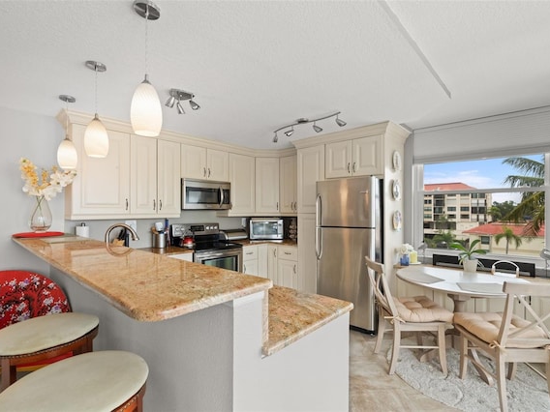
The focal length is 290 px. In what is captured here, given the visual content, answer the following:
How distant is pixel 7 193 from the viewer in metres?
2.64

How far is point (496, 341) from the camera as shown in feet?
6.00

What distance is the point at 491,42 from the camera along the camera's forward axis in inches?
62.6

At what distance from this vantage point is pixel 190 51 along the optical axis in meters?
1.67

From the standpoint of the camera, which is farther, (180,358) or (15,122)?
(15,122)

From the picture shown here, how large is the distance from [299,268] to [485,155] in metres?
2.51

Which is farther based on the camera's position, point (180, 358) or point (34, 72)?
point (34, 72)

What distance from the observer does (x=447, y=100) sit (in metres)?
2.47

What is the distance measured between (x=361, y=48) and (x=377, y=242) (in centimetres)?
196

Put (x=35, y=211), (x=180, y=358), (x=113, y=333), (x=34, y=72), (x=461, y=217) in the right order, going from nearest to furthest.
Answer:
(x=180, y=358)
(x=113, y=333)
(x=34, y=72)
(x=35, y=211)
(x=461, y=217)

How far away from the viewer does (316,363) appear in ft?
3.58

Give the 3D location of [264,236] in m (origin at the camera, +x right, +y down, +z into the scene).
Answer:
(-0.15, 0.46, 4.32)

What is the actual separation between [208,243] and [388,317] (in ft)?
8.04

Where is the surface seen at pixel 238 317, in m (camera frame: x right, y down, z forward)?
(-0.10, 0.31, 0.80)

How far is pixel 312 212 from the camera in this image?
366 centimetres

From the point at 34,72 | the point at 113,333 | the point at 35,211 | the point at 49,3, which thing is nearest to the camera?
the point at 49,3

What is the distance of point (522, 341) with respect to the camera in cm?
179

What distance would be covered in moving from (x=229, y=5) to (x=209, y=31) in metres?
0.22

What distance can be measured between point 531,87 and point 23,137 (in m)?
4.42

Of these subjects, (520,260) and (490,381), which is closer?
(490,381)

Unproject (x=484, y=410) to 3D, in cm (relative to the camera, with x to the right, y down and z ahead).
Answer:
(139, 136, 185)

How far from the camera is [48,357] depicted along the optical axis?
4.34 ft

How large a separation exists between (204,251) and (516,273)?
3141 mm
